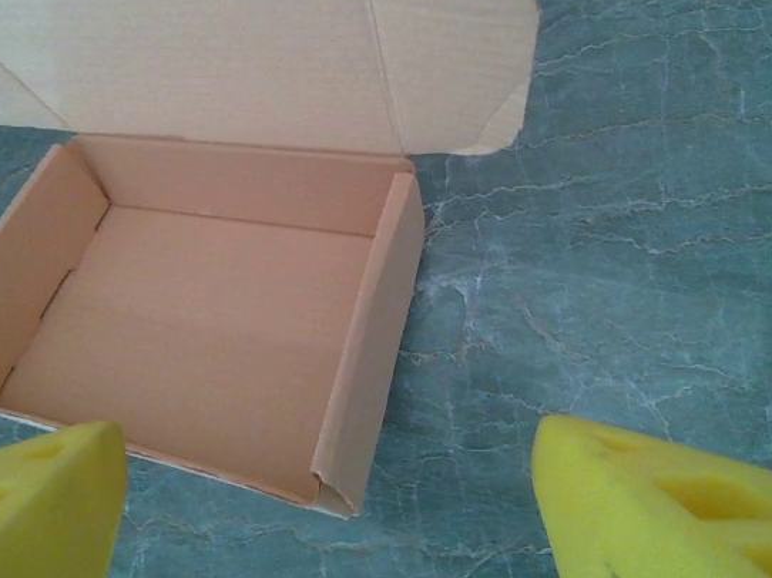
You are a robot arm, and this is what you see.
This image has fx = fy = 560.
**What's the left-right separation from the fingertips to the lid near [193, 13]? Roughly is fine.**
Should be 34 mm to the left.

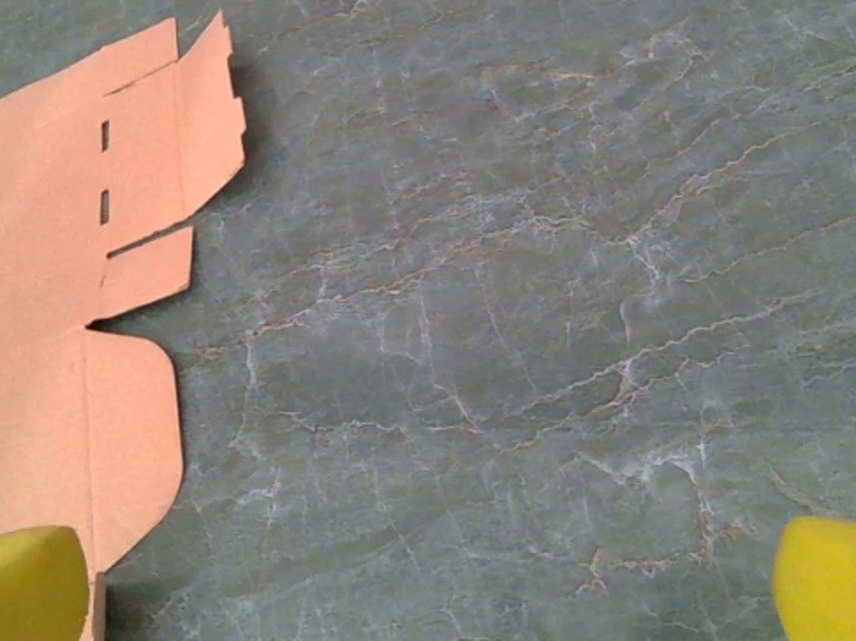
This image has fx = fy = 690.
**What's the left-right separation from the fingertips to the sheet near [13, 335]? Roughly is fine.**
Should be 186 mm to the left.

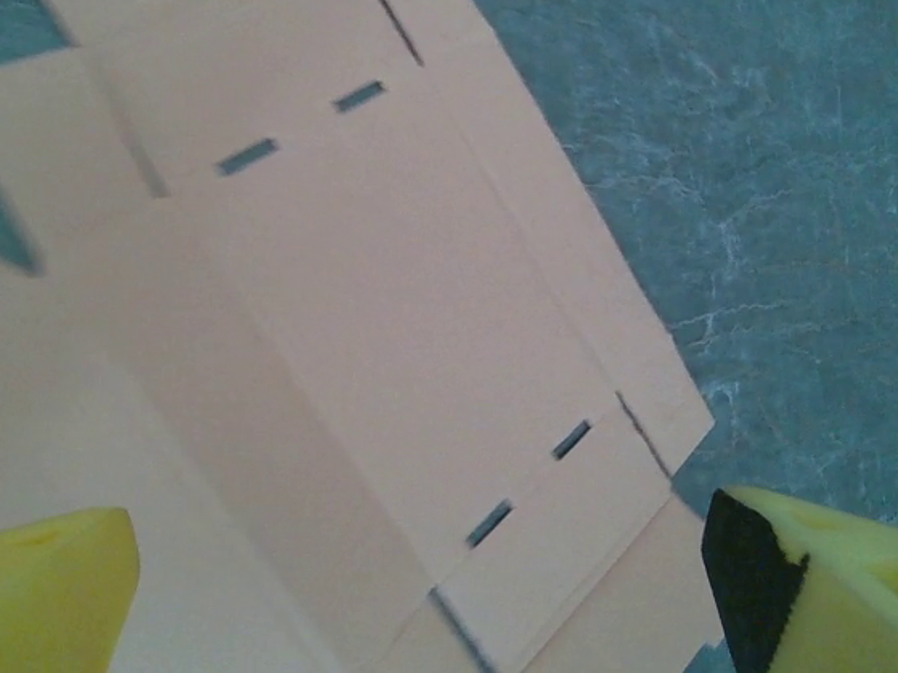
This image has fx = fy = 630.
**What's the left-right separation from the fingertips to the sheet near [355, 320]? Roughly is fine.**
Should be 20 mm to the left.

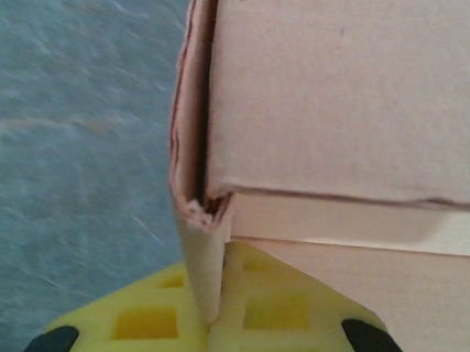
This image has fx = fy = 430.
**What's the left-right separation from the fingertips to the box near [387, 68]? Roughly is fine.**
Should be 22 mm to the right.

